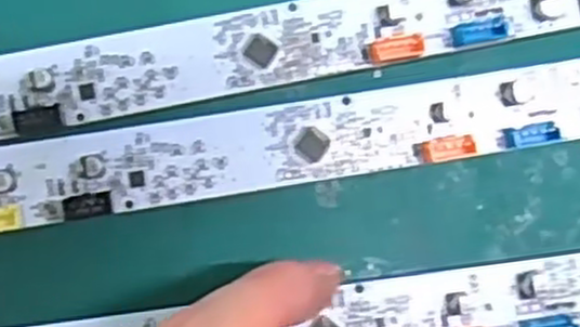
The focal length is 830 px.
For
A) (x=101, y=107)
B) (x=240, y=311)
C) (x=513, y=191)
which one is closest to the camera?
(x=240, y=311)

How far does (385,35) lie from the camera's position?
22.2 cm

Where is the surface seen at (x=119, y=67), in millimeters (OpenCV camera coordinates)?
(-44, -25, 213)

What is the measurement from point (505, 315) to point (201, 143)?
9.1cm

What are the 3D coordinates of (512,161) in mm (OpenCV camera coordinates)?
(62, -1, 235)

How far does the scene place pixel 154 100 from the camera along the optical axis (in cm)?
21.4

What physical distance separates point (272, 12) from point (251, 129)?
3.2 cm

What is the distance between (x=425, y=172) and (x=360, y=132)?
26 millimetres

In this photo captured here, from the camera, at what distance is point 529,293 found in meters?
0.221

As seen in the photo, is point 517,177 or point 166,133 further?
point 517,177

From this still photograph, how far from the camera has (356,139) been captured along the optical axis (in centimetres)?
21.9

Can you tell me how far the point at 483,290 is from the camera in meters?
0.220

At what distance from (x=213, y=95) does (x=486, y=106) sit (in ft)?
0.239

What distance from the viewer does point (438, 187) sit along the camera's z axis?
233mm

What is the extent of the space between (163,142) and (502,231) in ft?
0.317

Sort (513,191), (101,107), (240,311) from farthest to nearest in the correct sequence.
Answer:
1. (513,191)
2. (101,107)
3. (240,311)

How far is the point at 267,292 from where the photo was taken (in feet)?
0.622

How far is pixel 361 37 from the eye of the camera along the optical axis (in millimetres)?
221

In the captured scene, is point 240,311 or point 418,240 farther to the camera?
point 418,240

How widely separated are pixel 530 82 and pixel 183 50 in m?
0.093

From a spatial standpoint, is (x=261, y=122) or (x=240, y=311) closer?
(x=240, y=311)

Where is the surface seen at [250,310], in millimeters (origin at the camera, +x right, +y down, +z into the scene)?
(-9, 32, 184)

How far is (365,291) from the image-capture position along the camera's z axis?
21.6 cm
